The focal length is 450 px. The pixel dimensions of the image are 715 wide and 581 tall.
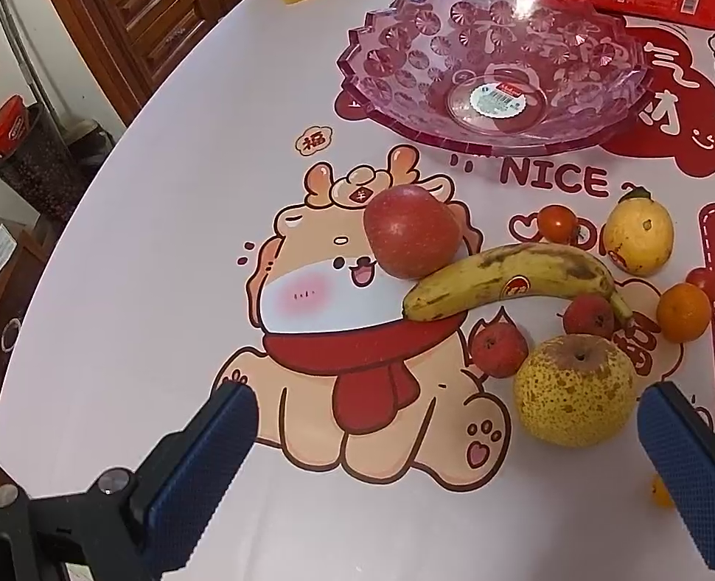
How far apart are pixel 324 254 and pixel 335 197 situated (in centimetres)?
5.6

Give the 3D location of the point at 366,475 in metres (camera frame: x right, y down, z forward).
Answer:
(0.002, 0.117, 0.272)

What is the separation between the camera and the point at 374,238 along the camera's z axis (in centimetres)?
28.5

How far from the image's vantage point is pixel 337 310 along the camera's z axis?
1.076 ft

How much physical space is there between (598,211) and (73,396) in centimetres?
48.2

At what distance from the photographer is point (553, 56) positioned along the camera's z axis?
385 mm

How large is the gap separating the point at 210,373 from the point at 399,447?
0.151 metres

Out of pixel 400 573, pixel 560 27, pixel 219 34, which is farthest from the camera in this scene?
pixel 219 34

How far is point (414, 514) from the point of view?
255 millimetres

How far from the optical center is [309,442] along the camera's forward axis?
29.0 centimetres

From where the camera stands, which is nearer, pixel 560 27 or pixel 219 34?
pixel 560 27

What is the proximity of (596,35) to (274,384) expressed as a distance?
1.402ft

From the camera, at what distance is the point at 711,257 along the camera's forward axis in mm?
276

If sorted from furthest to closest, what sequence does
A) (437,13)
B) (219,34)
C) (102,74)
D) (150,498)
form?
(102,74) > (219,34) > (437,13) > (150,498)

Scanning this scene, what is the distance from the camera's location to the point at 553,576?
21.7cm

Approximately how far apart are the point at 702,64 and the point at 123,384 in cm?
69.8

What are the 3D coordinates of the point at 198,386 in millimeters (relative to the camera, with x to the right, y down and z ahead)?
(-122, 73, 325)

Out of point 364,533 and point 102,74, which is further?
point 102,74

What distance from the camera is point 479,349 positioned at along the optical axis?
0.885 ft

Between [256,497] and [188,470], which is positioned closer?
[188,470]

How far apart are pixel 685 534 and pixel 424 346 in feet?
0.729

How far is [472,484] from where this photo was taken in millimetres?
255

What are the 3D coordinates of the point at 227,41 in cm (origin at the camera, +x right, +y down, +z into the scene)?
(-20.0, -34.2, 55.6)
